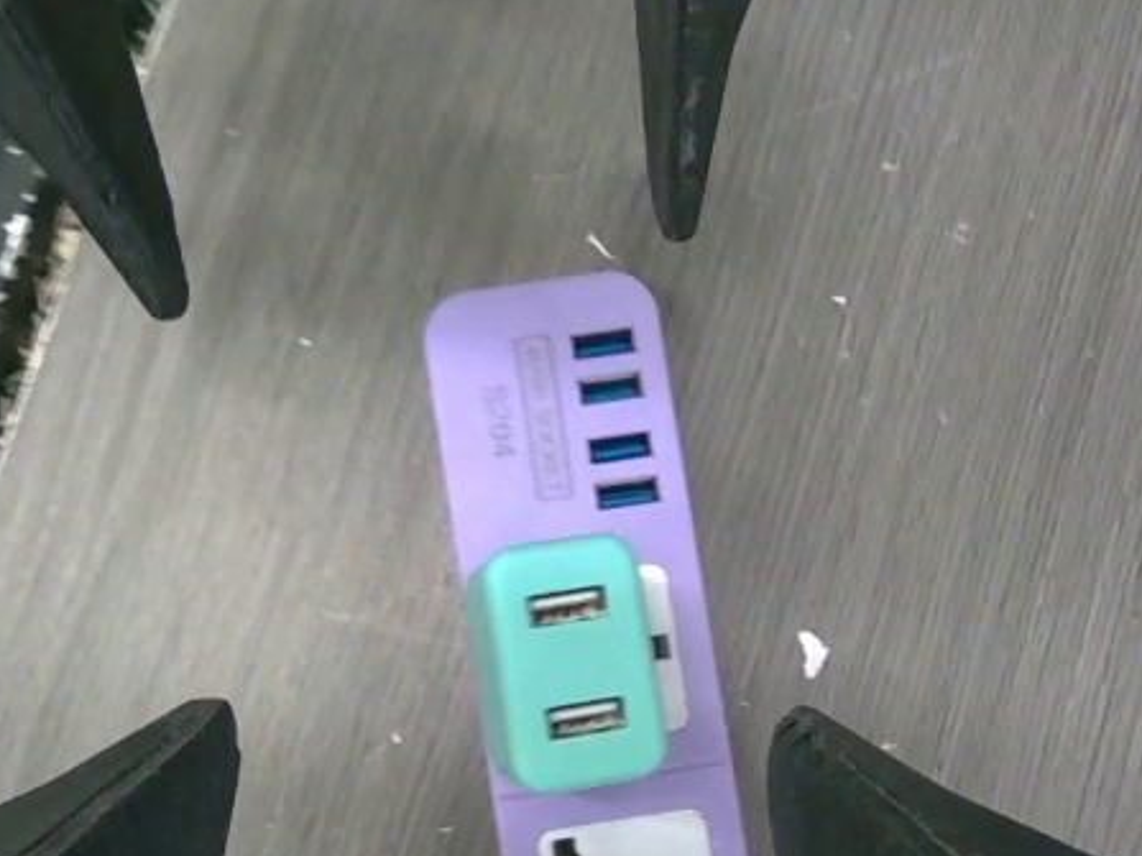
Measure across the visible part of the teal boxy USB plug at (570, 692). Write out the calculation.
True size ≈ 3.9 cm
Edges: (546, 544), (586, 788)
Size in pixels = √((586 − 546)² + (788 − 544)²) = 247 px
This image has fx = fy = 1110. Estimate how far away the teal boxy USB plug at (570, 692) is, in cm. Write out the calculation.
Depth = focal length × true size / size in pixels = 1110 × 3.9 / 247 = 17.5 cm
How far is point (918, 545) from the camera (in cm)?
25.5
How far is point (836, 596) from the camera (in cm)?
25.4
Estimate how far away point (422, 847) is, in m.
0.248
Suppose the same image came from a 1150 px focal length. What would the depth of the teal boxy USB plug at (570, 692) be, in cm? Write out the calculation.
Depth = focal length × true size / size in pixels = 1150 × 3.9 / 247 = 18.2 cm
